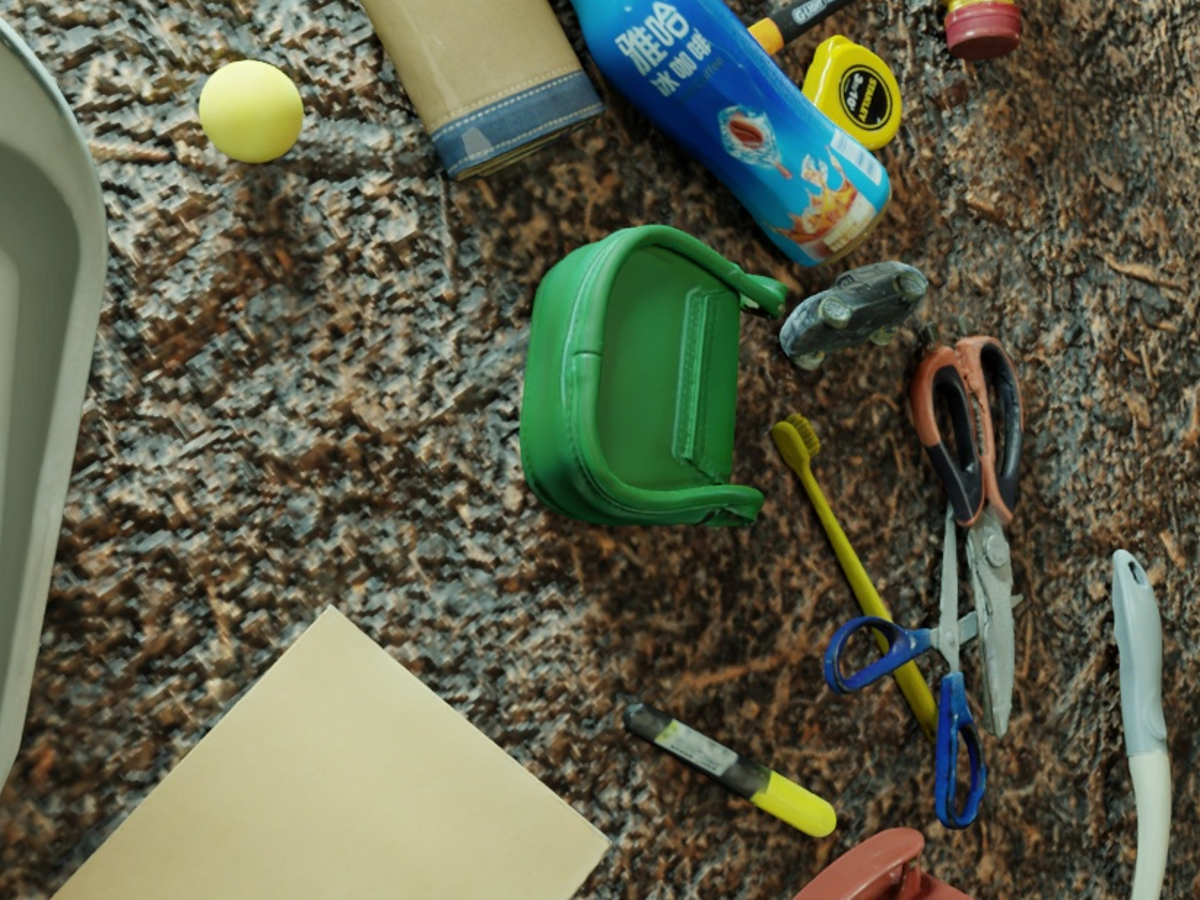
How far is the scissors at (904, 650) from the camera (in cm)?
68.5
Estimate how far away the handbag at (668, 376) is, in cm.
60.6
